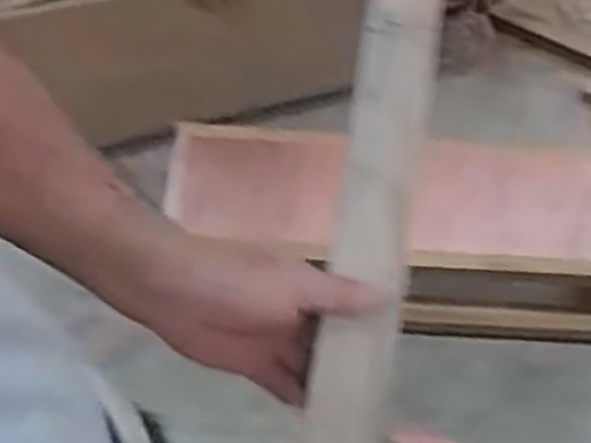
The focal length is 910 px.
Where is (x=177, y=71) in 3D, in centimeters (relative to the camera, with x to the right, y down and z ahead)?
(-17.3, -22.4, 142.8)

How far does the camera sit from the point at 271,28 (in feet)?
4.435

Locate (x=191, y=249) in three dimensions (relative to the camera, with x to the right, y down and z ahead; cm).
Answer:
(-5.8, 1.6, 53.0)

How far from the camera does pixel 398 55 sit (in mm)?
650

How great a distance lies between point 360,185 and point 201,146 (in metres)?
0.691

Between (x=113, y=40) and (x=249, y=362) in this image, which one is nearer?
(x=249, y=362)

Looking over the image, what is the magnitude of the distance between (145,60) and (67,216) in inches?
37.52

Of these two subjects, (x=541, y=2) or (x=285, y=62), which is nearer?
(x=285, y=62)

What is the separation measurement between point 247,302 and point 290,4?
84.8 centimetres

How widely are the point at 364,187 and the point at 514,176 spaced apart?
63.0 centimetres

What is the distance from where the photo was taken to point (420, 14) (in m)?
0.670

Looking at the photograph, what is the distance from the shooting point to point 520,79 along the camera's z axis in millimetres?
1629

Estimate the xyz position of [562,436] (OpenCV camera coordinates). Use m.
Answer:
(0.412, 0.333, 1.356)

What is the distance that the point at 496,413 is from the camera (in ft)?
4.545

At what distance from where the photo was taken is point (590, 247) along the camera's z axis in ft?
3.745

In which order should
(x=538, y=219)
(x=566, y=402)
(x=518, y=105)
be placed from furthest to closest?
(x=518, y=105) → (x=566, y=402) → (x=538, y=219)

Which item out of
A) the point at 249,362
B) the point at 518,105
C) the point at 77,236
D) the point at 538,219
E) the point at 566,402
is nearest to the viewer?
the point at 77,236

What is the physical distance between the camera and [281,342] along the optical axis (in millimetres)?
568

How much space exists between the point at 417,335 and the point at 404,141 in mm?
860

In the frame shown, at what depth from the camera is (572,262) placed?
1157mm

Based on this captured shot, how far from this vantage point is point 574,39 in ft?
5.379

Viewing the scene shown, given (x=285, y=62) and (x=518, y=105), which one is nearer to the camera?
(x=285, y=62)

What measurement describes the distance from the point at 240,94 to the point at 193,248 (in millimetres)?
925
